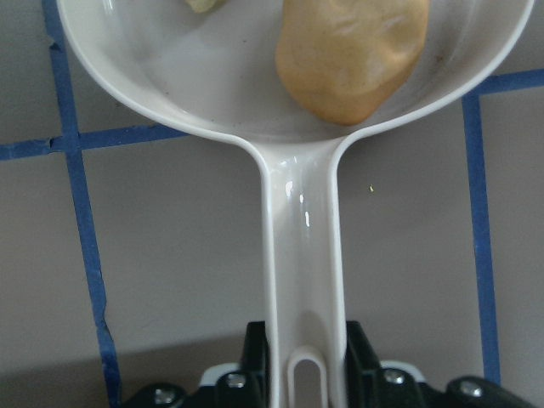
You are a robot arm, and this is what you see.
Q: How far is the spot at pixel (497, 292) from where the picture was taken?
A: 9.6 in
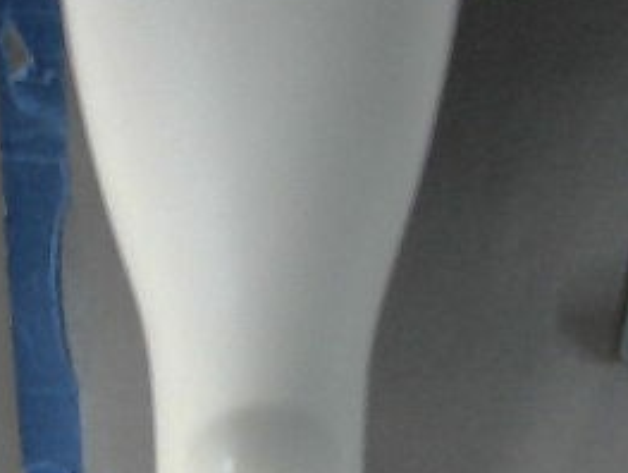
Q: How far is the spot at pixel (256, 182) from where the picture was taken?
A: 4.3 in
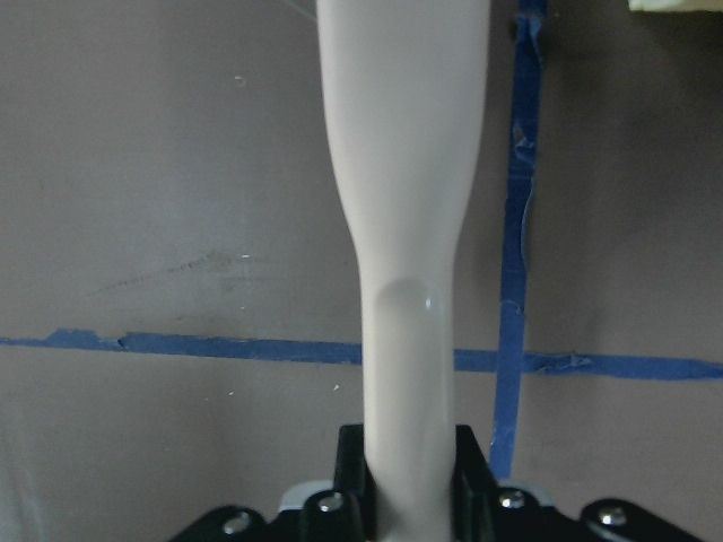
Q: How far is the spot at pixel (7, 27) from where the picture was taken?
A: 8.5 in
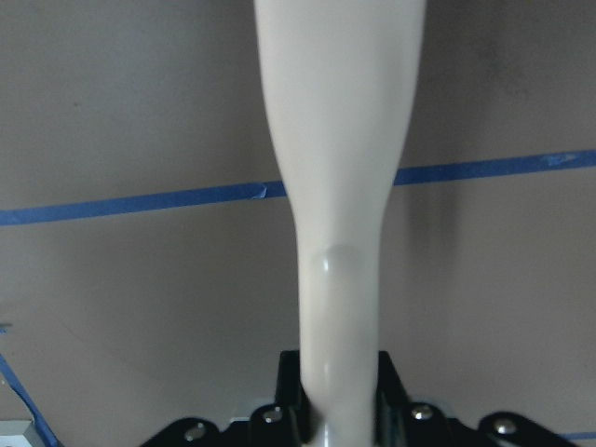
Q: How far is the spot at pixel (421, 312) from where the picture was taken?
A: 11.1 in
